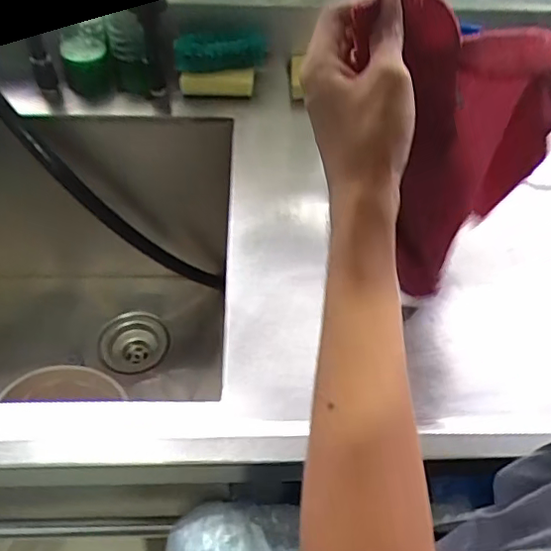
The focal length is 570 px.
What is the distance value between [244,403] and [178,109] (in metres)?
0.46

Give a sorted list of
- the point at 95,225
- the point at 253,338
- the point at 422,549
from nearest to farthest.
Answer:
the point at 422,549, the point at 253,338, the point at 95,225

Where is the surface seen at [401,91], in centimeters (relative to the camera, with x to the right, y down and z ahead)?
(7.1, -10.4, 32.1)

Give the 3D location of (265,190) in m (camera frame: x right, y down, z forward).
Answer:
(-0.015, -0.125, 0.843)

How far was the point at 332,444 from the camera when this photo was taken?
26.9 centimetres

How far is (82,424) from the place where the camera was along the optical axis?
19.43 inches

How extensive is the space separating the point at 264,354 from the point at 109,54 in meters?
0.48

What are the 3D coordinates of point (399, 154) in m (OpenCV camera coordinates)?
(0.069, -0.067, 0.316)

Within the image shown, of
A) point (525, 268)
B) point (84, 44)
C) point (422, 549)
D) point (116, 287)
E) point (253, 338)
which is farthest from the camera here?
point (116, 287)

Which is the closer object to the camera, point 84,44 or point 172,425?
point 172,425

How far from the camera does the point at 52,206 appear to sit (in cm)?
85.0

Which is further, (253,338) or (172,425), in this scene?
(253,338)

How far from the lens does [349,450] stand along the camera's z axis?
267 millimetres

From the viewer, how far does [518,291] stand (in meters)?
0.62

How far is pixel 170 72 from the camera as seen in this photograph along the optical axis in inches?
30.46

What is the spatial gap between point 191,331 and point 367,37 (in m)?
0.64

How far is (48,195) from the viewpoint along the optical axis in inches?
32.63

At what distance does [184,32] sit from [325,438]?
2.055 feet

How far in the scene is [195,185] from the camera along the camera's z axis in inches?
35.17

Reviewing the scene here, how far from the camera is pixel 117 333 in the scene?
3.170ft

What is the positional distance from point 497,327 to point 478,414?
0.365ft

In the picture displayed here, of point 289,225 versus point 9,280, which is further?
point 9,280

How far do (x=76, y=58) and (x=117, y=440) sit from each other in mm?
542
